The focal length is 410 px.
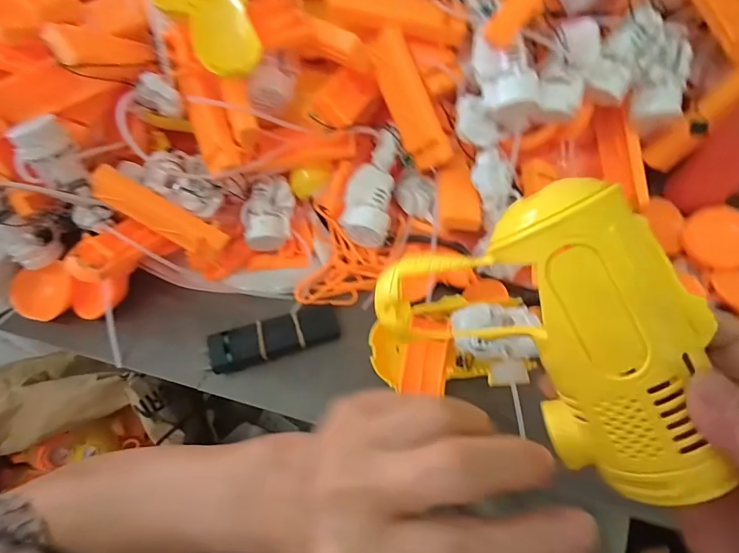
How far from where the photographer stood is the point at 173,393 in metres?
0.503

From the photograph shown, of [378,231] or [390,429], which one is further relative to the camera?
[378,231]

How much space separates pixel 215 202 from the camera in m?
0.378

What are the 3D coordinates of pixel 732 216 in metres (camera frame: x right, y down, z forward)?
(0.331, -0.055, 0.376)

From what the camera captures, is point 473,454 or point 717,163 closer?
point 473,454

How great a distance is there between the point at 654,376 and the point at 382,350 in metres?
0.208

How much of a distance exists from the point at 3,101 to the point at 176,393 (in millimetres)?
340

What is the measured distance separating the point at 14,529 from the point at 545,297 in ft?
0.939

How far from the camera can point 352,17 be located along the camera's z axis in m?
0.326

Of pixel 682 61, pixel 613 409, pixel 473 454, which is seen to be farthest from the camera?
pixel 682 61

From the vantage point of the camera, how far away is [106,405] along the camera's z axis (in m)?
0.495

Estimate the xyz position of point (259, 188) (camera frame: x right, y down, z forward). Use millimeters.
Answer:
(-102, -82, 381)

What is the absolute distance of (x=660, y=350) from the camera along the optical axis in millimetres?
155

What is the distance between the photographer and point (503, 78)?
30.7 cm

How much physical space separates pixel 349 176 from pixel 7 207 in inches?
11.25

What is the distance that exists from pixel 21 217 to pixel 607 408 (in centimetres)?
44.0

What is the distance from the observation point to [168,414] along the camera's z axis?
485 millimetres

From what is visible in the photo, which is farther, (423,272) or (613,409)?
(423,272)

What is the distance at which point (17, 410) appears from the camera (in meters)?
0.485

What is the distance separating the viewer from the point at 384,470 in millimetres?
134

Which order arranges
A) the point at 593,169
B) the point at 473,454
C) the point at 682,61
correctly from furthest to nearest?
the point at 593,169, the point at 682,61, the point at 473,454

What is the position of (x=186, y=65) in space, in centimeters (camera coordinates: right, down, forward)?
(-14.0, -16.1, 31.5)

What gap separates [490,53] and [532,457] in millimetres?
295
